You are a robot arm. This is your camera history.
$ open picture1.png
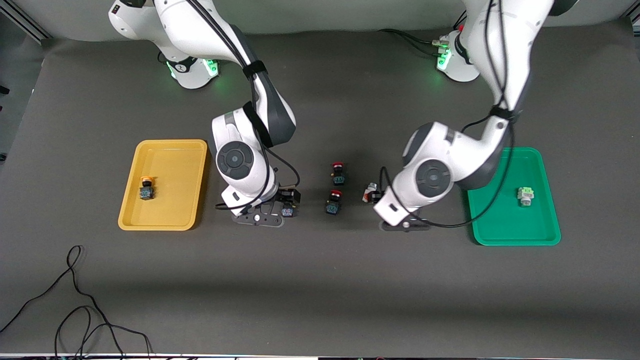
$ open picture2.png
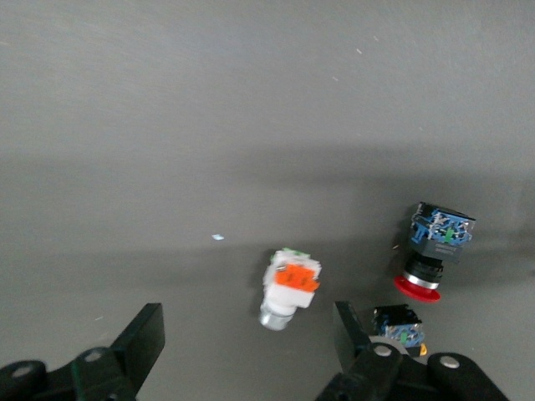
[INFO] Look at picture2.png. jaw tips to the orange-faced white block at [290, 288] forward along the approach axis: 9.3 centimeters.
